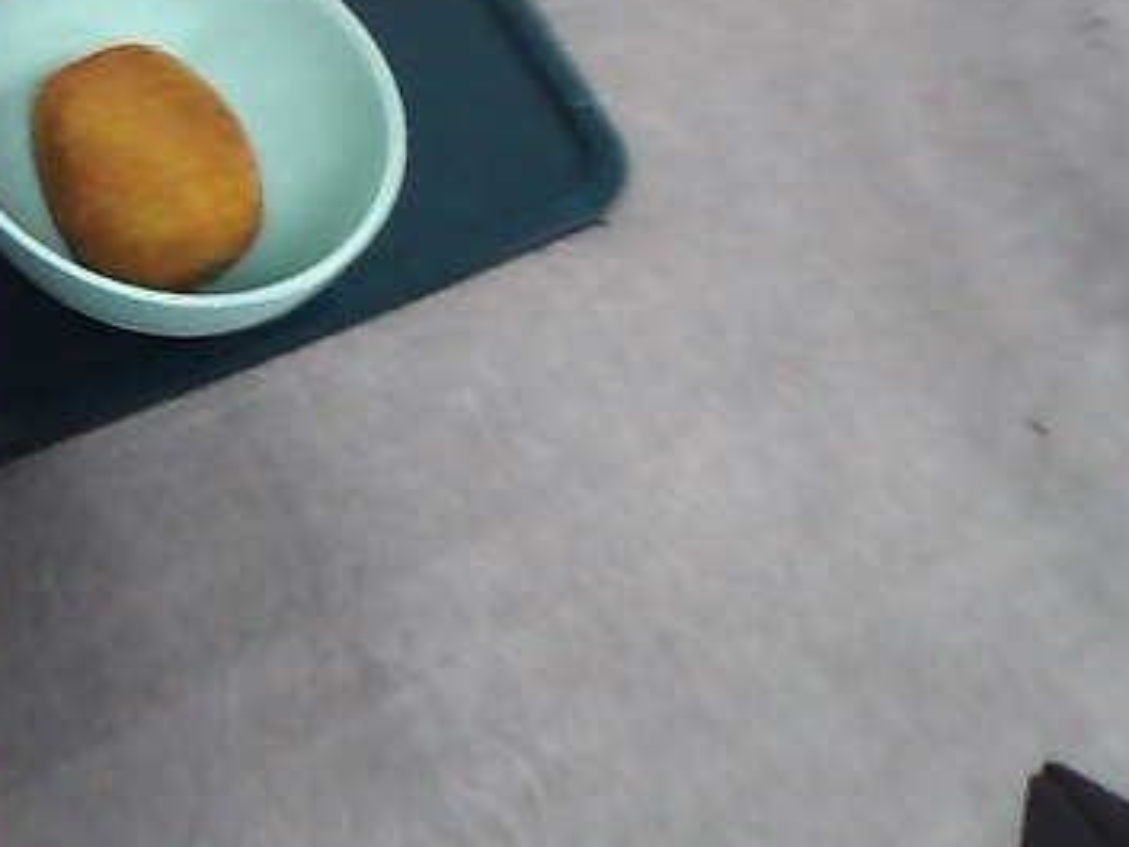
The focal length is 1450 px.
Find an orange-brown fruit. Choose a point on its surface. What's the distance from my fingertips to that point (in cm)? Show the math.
Where the fingertips would meet: pixel (505, 813), depth ≈ 12.3 cm
Orange-brown fruit: pixel (145, 167), depth ≈ 38.5 cm
Forward = object depth - fingertip depth = 38.5 - 12.3 = 26.2 cm
Right of the fingertips ≈ -9.3 cm
Down from the fingertips ≈ -10.9 cm
Straight-line distance = √(forward² + right² + down²) = √(26.2² + (-9.3)² + (-10.9)²) = 29.9 cm
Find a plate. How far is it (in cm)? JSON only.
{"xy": [487, 52], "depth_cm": 49.4}
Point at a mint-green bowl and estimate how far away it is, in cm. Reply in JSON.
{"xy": [318, 52], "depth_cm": 42.3}
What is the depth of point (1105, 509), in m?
0.499
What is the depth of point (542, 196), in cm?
47.8
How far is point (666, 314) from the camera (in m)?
0.477
